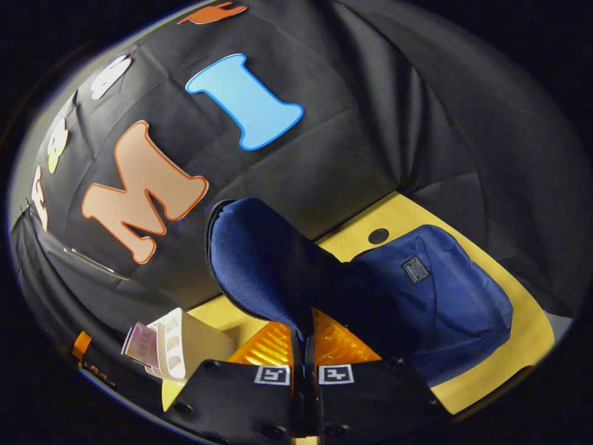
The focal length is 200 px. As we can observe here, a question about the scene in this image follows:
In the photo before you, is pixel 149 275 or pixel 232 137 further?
pixel 149 275

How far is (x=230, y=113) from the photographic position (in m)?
0.344

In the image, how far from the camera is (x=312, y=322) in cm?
11.2

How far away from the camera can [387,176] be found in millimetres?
480

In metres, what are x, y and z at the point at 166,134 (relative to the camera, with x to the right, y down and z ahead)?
(-0.297, -0.228, 0.336)

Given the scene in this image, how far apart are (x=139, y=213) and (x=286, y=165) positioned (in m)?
0.413

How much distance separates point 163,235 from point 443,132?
33.38 inches

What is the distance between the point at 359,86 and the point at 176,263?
2.412 feet

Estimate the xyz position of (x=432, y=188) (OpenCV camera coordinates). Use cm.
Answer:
(41.4, -12.3, 49.3)

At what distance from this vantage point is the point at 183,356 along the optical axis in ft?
0.920

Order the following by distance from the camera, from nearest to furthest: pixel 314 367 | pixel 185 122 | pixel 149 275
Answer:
pixel 314 367, pixel 185 122, pixel 149 275

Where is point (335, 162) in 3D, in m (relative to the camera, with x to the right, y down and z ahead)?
(0.091, -0.161, 0.437)

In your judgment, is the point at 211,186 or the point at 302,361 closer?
the point at 302,361

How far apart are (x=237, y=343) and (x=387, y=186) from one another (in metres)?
0.646

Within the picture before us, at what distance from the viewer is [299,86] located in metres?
0.333

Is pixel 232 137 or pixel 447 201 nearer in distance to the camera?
pixel 232 137

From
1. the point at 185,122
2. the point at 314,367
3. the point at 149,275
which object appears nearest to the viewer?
the point at 314,367

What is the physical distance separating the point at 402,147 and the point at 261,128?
35.6cm

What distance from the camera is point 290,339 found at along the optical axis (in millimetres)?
92

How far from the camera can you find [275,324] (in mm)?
108

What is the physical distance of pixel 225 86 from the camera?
12.17 inches

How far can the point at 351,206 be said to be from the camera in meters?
0.513

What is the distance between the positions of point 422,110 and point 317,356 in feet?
1.973
